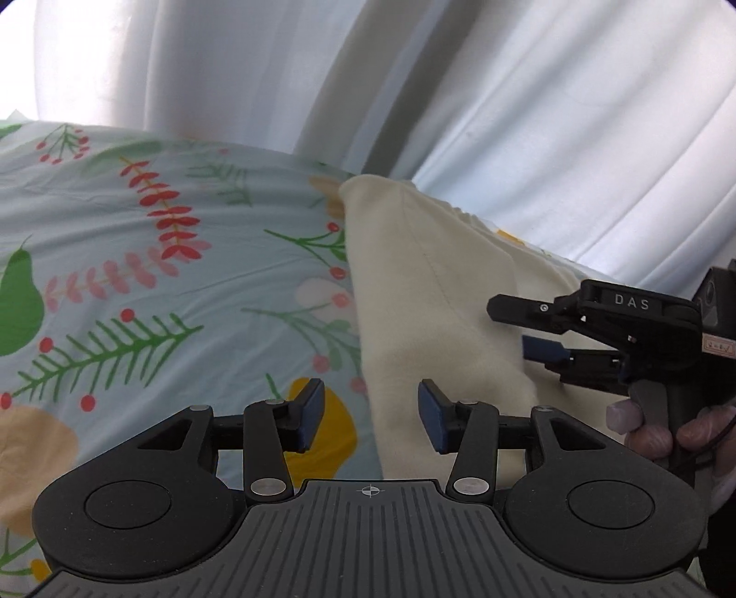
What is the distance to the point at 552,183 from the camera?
1.356ft

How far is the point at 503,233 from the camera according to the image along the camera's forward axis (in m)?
0.489

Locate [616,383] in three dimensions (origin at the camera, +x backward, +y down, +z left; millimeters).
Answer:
(-201, 58, -181)

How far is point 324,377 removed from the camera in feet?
0.697

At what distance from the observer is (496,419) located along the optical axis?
8.9 centimetres

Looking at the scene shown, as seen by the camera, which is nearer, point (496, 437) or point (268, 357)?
point (496, 437)

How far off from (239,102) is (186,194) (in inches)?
5.22

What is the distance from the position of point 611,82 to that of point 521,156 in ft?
0.544

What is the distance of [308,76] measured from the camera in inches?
11.22

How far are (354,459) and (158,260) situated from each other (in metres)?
0.186

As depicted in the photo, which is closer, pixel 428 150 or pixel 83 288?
pixel 83 288

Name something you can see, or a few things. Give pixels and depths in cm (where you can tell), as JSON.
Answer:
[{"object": "cream garment", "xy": [437, 285]}, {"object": "floral bedsheet", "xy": [161, 276], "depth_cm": 20.4}]

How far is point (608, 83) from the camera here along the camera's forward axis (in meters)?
0.272

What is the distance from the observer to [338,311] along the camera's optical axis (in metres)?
0.248

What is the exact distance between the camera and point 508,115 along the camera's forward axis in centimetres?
33.1

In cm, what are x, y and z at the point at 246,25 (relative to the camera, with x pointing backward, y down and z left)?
(-23.1, -26.5, 11.7)

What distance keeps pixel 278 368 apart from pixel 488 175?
359 mm
